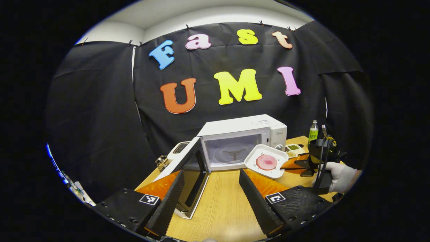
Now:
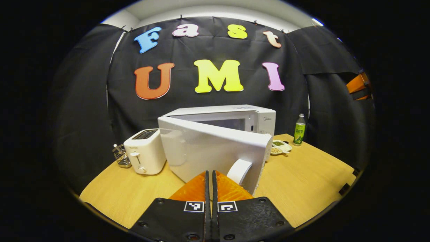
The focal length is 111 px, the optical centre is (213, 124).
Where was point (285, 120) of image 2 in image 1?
[303, 122]
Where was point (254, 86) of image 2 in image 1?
[272, 93]
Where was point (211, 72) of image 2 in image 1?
[231, 84]
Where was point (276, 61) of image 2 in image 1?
[290, 63]
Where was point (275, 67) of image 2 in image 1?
[290, 71]
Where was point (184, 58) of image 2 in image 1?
[203, 72]
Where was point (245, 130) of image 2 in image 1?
[261, 142]
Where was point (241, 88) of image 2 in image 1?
[260, 96]
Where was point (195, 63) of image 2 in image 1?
[215, 76]
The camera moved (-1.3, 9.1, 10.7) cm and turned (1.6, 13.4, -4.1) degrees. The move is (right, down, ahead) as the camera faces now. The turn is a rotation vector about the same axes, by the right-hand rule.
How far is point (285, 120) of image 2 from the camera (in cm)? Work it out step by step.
Same point in image 1: (303, 122)
Lens distortion: too large to triangulate
Estimated depth ≈ 79.1 cm
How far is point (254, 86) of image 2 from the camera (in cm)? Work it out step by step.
Same point in image 1: (272, 93)
Lens distortion: too large to triangulate
Estimated depth ≈ 75.1 cm
